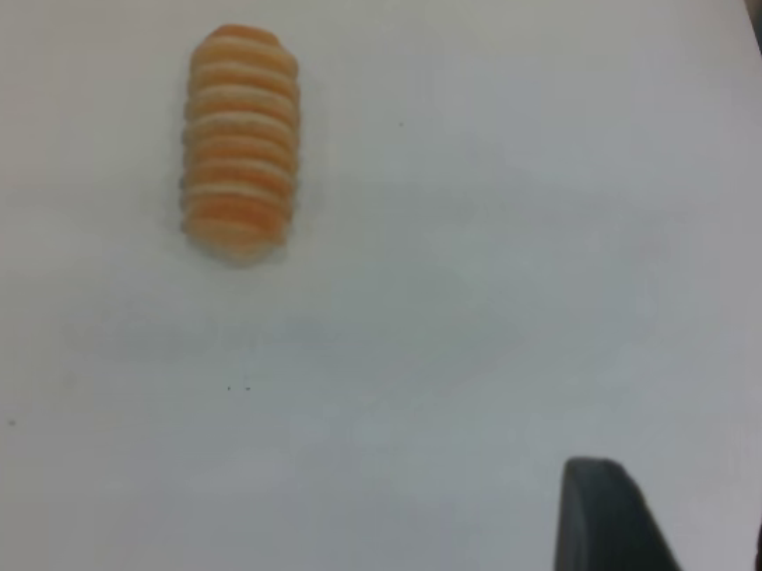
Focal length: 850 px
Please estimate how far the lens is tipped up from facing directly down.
28 degrees.

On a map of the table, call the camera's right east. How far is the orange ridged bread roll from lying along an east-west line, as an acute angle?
88 degrees.

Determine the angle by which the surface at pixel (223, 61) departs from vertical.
84 degrees.

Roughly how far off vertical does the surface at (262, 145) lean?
70 degrees.

